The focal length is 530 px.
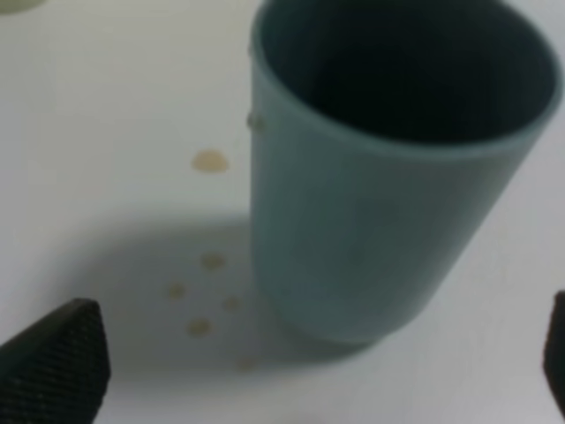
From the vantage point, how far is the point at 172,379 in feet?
0.621

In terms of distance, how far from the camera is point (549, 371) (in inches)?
3.88

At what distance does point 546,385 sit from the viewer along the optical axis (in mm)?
96

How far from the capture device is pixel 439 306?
0.219 meters

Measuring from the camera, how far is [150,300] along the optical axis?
0.206 meters

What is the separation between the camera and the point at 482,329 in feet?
0.704

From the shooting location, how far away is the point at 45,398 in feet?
0.270

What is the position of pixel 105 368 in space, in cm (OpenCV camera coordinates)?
(-3.1, 2.6, 9.1)

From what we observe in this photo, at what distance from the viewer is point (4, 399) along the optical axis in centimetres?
7.9

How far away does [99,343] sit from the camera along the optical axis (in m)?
0.102

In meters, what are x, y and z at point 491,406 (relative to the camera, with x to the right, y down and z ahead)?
(0.074, 0.069, 0.195)

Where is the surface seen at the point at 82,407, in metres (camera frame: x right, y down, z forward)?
(-0.031, 0.029, 0.081)
